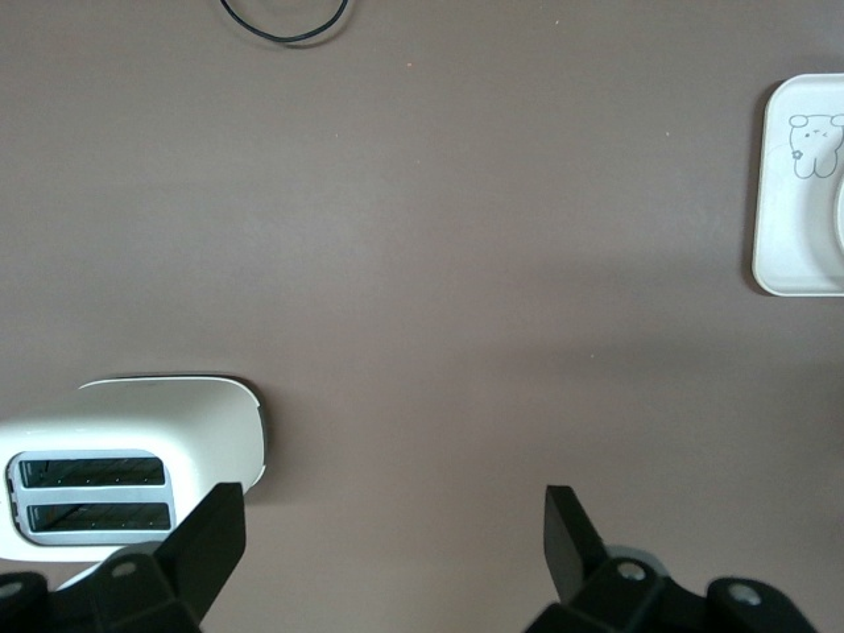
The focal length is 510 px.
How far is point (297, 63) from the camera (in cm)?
53.2
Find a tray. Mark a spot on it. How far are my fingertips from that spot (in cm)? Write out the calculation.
Where the fingertips would meet: pixel (394, 515), depth ~ 16.4 cm
Tray: pixel (798, 249), depth ~ 53.6 cm
Ahead = object depth - fingertip depth = 53.6 - 16.4 = 37.2 cm
Right of the fingertips ~ 40.4 cm
Down from the fingertips ~ -13.9 cm
Total distance = sqrt(ahead**2 + right**2 + down**2) = sqrt(37.2**2 + 40.4**2 + (-13.9)**2) = 56.6 cm
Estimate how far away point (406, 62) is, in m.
0.527
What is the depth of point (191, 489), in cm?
43.6
